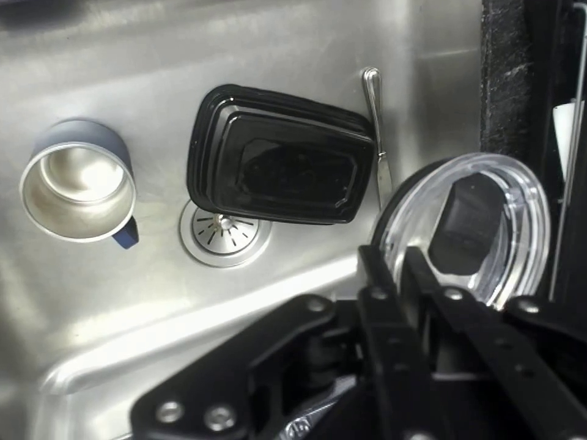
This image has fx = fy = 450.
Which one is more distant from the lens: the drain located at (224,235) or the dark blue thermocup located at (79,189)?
the drain

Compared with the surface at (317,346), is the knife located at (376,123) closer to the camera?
no

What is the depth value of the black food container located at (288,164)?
roughly 50.2 centimeters

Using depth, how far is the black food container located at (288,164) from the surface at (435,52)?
roughly 20.5 centimeters

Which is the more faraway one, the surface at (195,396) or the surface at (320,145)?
the surface at (320,145)

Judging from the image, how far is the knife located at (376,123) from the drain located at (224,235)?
roughly 24.1 centimeters

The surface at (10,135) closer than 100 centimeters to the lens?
yes

